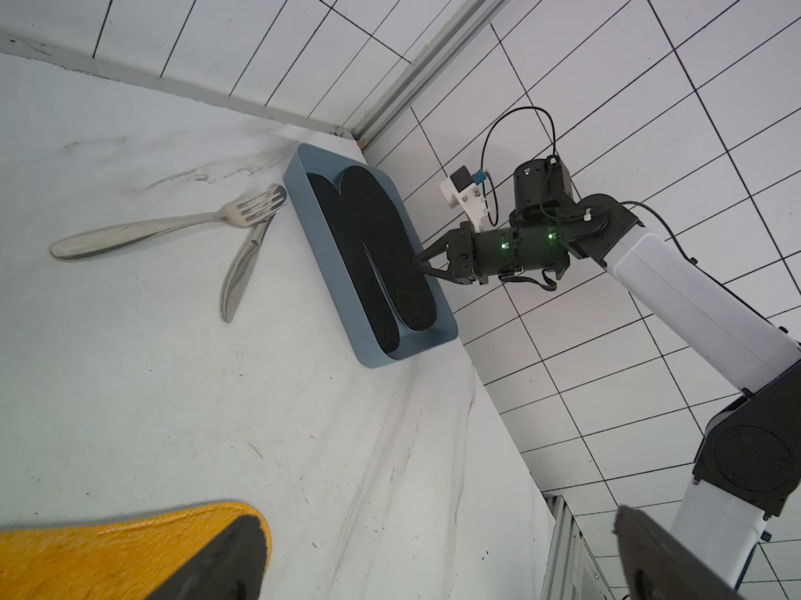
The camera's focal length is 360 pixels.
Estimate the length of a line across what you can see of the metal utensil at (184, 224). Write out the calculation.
True size: about 21.1 cm
Edge pixels: (55, 258), (284, 199)
Size in pixels = sqrt((284 - 55)^2 + (258 - 199)^2) = 236 px
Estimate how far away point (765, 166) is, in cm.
43.7
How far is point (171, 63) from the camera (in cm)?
36.9
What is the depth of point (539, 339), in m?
0.605
